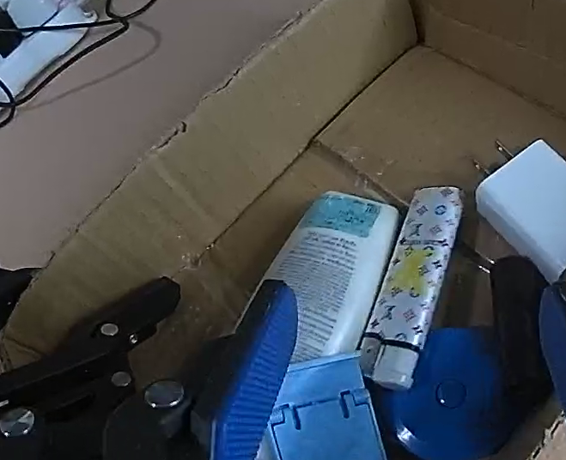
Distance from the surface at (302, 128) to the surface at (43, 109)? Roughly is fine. 231 mm.
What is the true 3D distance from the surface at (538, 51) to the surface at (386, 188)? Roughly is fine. 90 mm.
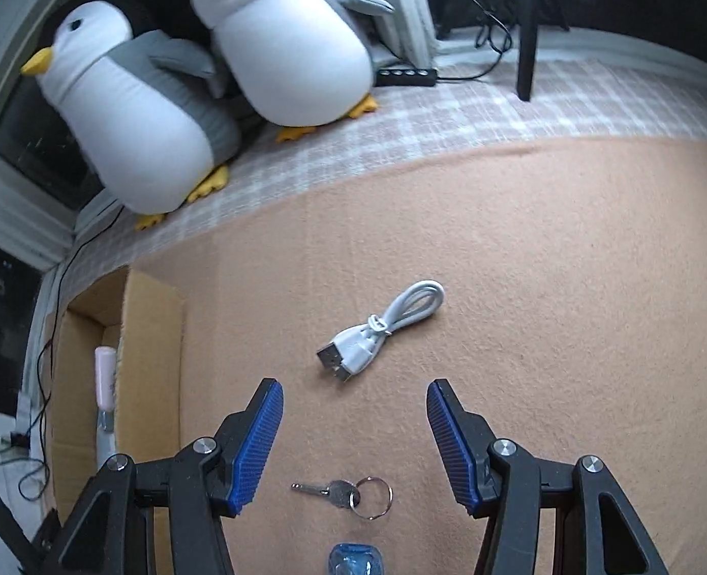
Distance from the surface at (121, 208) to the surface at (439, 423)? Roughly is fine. 526 mm.
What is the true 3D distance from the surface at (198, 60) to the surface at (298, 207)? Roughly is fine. 174 mm.
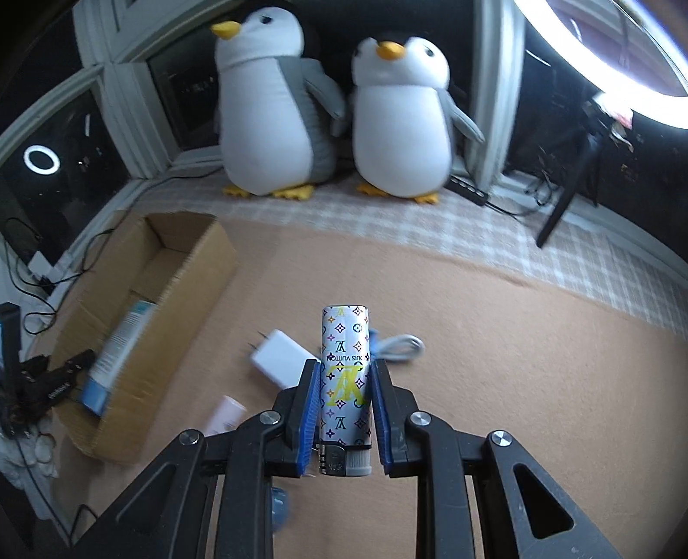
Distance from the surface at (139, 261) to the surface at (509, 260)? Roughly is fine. 456 mm.
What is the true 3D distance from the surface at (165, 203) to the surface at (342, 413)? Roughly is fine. 511 mm.
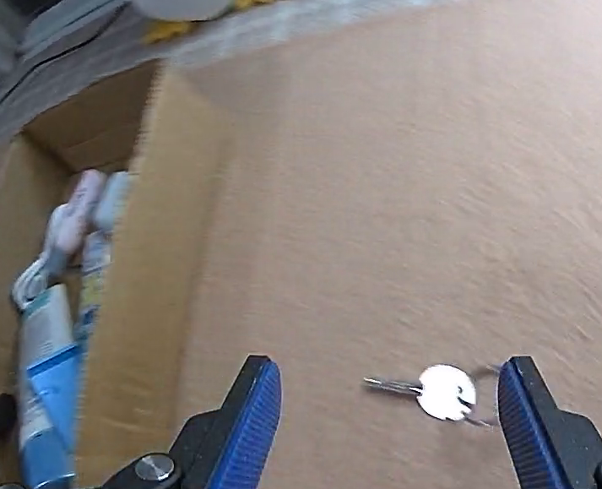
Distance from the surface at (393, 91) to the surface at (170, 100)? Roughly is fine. 115 mm.
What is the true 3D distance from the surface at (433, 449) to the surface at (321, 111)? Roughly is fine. 183 mm.
